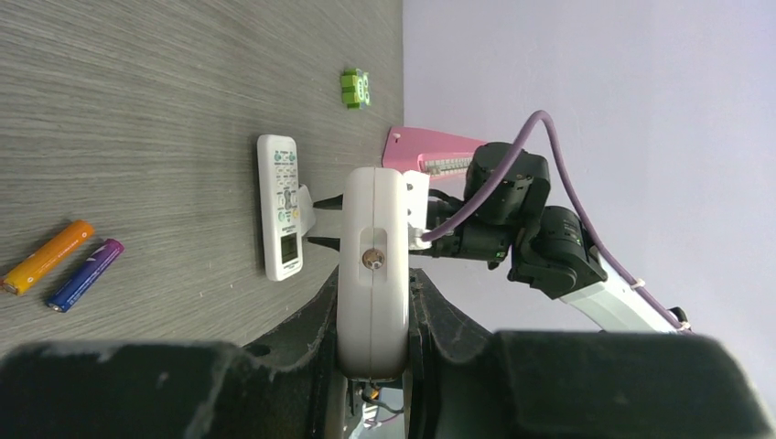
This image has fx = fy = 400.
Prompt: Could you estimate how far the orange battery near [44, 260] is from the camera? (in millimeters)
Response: About 184 mm from the camera.

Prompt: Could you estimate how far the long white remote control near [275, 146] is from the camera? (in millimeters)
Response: About 350 mm from the camera.

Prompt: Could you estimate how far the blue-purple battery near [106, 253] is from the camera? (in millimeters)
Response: About 213 mm from the camera.

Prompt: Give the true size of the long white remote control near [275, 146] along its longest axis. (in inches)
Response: 5 in.

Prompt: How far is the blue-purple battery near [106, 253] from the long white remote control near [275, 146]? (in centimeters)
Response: My estimate is 17 cm.

